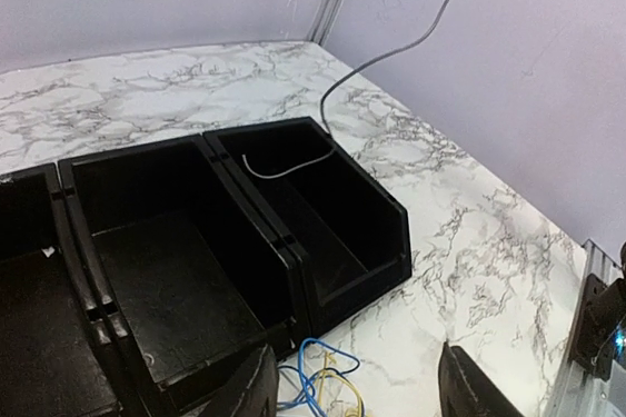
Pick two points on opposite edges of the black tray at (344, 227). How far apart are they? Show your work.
Physical span ≈ 17.9 cm
Edge pixels: (277, 122), (374, 299)
Apparent span = √((374 - 277)² + (299 - 122)²) = 202 px
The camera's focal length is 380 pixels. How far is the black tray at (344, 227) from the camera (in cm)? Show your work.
Distance from the camera = focal length × physical span / apparent span = 380 × 17.9 / 202 = 33.7 cm
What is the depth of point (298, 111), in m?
0.54
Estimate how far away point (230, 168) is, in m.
0.27
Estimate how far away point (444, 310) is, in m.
0.35
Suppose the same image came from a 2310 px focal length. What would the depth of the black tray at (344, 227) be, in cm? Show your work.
Distance from the camera = focal length × physical span / apparent span = 2310 × 17.9 / 202 = 204.7 cm
